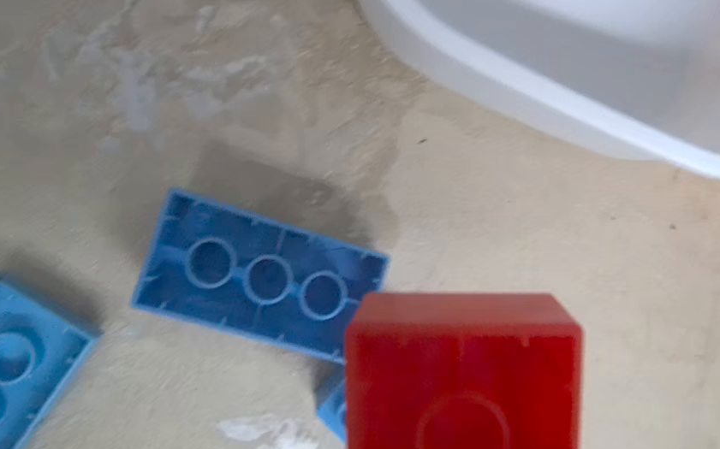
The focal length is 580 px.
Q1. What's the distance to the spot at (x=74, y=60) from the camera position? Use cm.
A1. I'd say 18.8 cm.

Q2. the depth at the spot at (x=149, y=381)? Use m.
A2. It's about 0.191 m away.

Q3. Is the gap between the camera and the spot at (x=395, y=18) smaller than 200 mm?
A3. yes

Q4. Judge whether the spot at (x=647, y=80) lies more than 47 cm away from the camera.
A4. no

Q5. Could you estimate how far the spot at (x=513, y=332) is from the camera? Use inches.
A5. Around 3.0 in.

